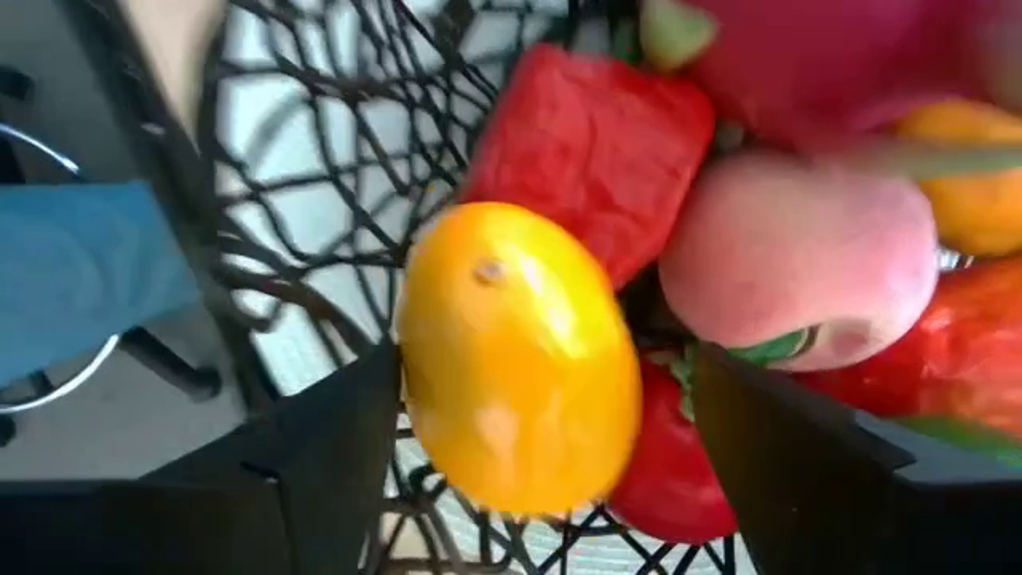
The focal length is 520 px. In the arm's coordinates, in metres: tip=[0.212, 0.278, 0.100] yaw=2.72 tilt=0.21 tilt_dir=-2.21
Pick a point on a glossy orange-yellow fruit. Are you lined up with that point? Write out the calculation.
Glossy orange-yellow fruit: pixel (514, 376)
Where the gripper would land: (560, 375)
Gap right in the picture ≈ -0.011 m
Gap up in the picture ≈ 0.004 m
Picture right, in the arm's axes = (cos(yaw), sin(yaw)) = (cos(2.72), sin(2.72)) = (-0.912, 0.409)
Picture up, in the arm's axes = (-sin(yaw), cos(yaw)) = (-0.409, -0.912)
Move = gap right × picture right + gap up × picture up = -0.011 × (-0.912, 0.409) + 0.004 × (-0.409, -0.912) = (0.008, -0.008) m
Target = tip + move = (0.212, 0.278) + (0.008, -0.008) = (0.220, 0.270) m
Distance to move = √(0.008² + (-0.008)²) = 0.011 m
Lined up (within 0.02 m)? 0.011 < 0.02, so yes
